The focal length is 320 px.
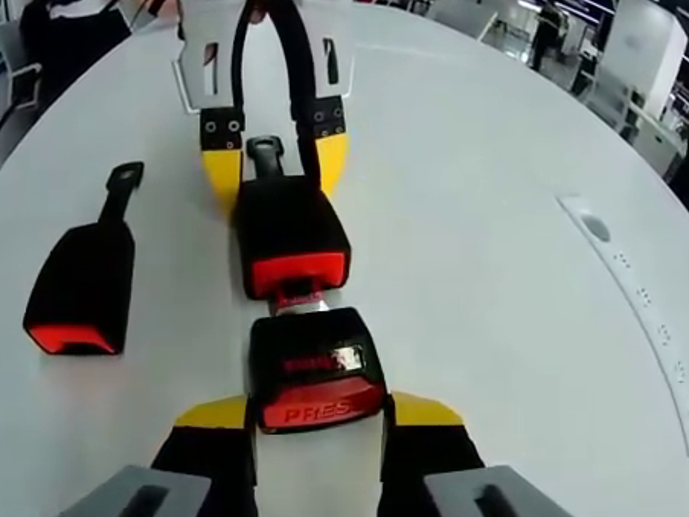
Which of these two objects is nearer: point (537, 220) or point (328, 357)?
point (328, 357)

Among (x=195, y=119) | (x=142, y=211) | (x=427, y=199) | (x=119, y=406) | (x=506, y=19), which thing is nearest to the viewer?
(x=119, y=406)

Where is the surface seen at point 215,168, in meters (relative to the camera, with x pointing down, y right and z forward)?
(-0.047, -0.065, 0.152)

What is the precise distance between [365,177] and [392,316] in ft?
0.361

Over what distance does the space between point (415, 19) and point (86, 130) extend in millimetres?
1173

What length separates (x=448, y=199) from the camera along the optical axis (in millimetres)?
227

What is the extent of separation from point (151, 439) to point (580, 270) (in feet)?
0.966

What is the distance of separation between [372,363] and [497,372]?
0.258 feet

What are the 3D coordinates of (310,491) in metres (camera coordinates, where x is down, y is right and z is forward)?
(0.090, -0.010, 0.101)

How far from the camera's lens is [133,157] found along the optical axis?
21.8cm

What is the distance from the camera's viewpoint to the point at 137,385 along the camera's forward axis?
11.4cm

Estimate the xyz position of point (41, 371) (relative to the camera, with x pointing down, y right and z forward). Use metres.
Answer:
(0.058, -0.150, 0.101)

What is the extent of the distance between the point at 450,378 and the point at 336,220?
9.4 cm

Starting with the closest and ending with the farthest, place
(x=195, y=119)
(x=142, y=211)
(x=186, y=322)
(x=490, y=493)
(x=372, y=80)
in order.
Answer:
(x=490, y=493) → (x=186, y=322) → (x=142, y=211) → (x=195, y=119) → (x=372, y=80)

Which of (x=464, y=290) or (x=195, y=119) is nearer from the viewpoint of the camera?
(x=464, y=290)

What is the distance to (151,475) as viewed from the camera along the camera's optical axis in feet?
0.168

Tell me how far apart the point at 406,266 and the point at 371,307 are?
0.036 metres

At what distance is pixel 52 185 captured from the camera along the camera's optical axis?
0.612ft

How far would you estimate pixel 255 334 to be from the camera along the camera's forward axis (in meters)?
0.121

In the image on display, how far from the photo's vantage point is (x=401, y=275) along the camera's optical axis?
0.176 meters

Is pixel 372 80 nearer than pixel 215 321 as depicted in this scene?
No

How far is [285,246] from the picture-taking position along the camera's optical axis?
138mm

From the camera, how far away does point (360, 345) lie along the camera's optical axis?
11.8 centimetres
